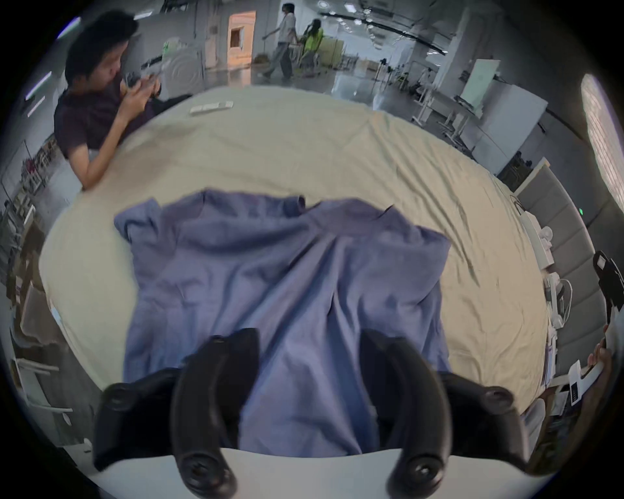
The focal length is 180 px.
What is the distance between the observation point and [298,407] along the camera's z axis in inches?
5.52

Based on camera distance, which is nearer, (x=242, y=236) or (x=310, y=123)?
(x=242, y=236)

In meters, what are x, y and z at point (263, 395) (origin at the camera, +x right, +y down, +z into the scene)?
(-0.047, 0.141, 0.139)

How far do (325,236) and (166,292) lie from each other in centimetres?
21.5

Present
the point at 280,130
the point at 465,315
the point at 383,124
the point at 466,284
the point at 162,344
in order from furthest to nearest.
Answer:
the point at 383,124
the point at 280,130
the point at 466,284
the point at 465,315
the point at 162,344

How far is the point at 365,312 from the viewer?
0.202 meters

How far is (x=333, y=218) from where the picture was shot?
25.0cm

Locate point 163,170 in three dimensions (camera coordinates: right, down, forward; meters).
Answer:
(-0.309, -0.167, 0.279)

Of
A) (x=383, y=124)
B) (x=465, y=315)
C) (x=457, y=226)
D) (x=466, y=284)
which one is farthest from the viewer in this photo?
(x=383, y=124)

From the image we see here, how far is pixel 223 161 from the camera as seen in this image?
0.306m

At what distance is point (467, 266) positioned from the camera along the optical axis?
11.00 inches

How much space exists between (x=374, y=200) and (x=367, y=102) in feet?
11.210

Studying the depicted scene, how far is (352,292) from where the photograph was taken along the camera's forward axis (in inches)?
8.26

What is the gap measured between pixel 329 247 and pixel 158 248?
0.227 meters

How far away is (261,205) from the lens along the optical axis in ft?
0.835

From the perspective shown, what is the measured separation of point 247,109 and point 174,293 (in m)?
0.587

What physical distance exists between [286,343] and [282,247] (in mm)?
112

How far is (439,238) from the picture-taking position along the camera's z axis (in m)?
0.261

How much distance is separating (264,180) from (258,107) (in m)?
0.407

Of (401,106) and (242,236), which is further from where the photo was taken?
(401,106)

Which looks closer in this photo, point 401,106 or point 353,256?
point 353,256

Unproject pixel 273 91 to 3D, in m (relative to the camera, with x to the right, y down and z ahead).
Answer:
(-0.173, -0.704, 0.606)

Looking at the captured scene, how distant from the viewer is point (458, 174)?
0.490m
